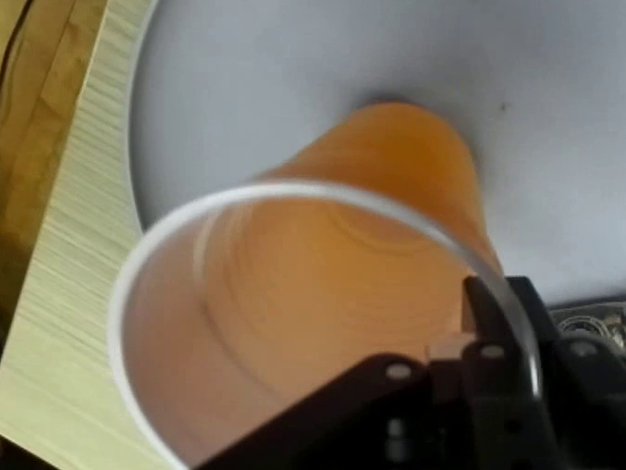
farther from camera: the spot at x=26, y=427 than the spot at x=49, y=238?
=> Yes
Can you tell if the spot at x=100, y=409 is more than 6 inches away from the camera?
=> Yes
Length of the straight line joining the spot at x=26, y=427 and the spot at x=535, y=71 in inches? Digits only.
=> 13.2
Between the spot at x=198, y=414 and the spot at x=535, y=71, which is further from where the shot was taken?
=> spot at x=535, y=71
